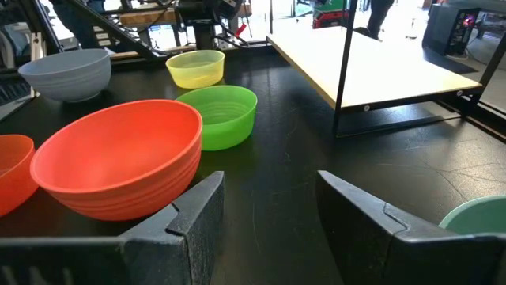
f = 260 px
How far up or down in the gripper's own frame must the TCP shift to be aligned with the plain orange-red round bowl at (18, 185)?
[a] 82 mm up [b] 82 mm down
b

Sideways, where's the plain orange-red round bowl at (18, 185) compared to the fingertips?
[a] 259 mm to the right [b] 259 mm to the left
b

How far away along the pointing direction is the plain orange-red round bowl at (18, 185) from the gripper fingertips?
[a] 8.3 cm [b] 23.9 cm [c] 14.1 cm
c

